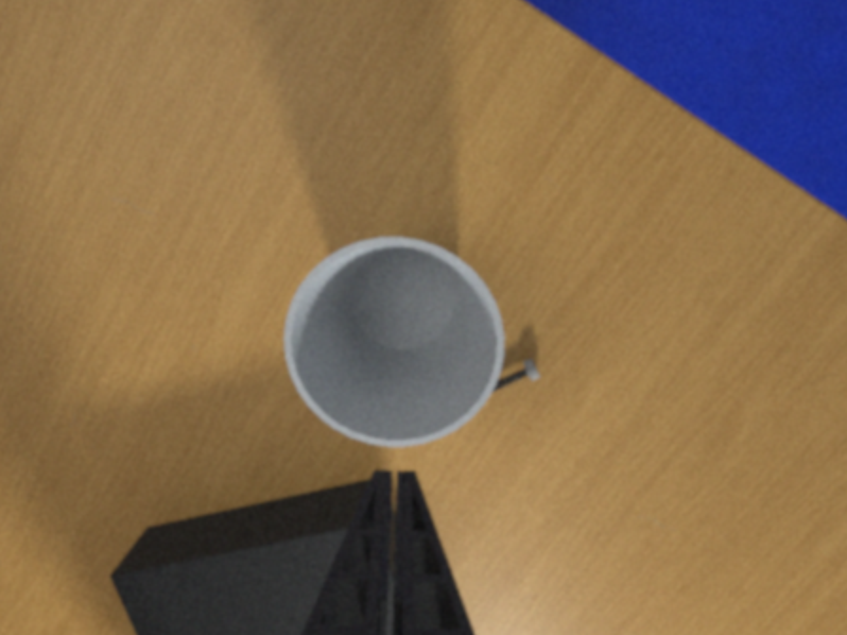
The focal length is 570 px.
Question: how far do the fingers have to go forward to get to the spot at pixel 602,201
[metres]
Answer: 0.189 m.

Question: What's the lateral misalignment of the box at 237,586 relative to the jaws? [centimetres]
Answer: Left 8.9 cm.

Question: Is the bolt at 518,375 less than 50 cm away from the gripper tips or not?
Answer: Yes.

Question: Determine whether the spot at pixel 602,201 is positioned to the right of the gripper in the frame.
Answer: Yes.

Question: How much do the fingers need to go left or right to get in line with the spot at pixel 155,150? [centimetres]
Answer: Left 13.0 cm.

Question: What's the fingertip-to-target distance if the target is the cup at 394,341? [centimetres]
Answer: 19.1 cm.

